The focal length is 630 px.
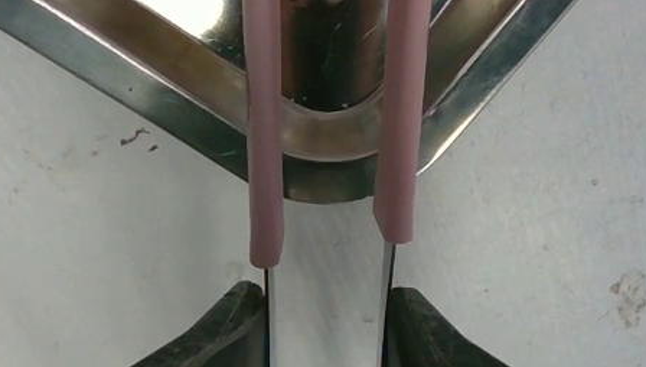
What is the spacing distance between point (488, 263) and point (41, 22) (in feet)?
0.44

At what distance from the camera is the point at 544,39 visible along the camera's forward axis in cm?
15.5

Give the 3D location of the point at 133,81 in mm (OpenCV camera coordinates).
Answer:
(-44, -24, 149)

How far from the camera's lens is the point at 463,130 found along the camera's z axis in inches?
6.16

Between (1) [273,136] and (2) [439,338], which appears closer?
(2) [439,338]

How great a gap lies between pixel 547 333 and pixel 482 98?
0.09 metres

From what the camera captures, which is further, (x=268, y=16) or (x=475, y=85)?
(x=475, y=85)

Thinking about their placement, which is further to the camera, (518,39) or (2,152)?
(2,152)

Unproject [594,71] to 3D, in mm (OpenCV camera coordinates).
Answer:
(69, -28, 158)

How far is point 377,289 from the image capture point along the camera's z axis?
0.616 ft

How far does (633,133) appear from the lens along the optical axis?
0.17m

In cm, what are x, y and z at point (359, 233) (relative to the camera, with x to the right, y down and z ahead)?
(1.1, 1.4, 17.9)

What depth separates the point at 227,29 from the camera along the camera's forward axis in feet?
0.50

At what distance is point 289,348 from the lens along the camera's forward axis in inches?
7.77

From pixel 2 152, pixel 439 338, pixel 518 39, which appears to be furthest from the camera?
pixel 2 152

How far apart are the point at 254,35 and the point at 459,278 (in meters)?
0.10

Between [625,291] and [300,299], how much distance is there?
0.10m

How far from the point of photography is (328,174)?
161 millimetres

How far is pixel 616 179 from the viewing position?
17.2 cm

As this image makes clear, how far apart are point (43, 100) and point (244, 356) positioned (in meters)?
0.10

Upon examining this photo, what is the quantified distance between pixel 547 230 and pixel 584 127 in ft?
0.10

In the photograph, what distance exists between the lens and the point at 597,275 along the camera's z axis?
186 mm

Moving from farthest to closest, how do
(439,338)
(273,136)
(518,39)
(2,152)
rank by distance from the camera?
1. (2,152)
2. (518,39)
3. (273,136)
4. (439,338)
